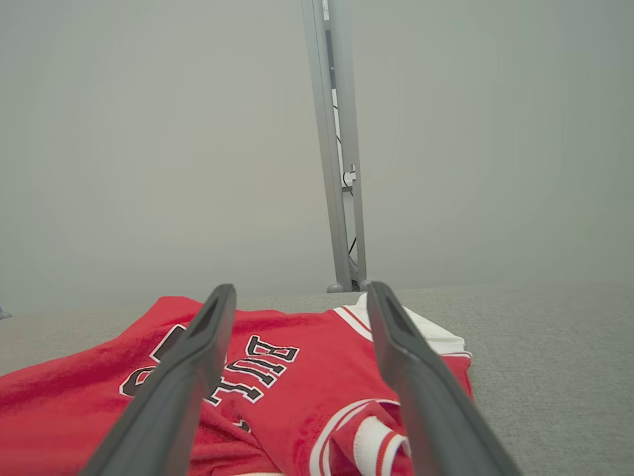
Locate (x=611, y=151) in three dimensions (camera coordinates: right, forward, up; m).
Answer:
(0.520, 0.601, 0.153)

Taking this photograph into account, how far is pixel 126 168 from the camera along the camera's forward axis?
2.275 ft

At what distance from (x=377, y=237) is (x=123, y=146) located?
1.882 feet

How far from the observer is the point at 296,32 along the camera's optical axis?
0.60 meters

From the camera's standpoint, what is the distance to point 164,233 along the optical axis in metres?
0.73

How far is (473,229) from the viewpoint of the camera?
0.67 meters

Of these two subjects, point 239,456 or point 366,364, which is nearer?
point 239,456

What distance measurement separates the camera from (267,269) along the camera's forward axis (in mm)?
741

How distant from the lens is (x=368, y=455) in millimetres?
149

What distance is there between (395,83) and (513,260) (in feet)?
1.37

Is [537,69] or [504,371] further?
[537,69]

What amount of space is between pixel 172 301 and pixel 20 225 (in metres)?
0.65

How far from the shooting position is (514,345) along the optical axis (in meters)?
0.30

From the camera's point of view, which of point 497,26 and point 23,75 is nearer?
point 497,26

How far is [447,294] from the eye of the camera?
0.42 meters

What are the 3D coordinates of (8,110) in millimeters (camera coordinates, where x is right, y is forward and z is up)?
(-669, 669, 279)

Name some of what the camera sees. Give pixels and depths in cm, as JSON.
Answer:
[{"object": "garment", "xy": [270, 396], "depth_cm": 23.2}]

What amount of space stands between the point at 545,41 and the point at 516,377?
0.57 m
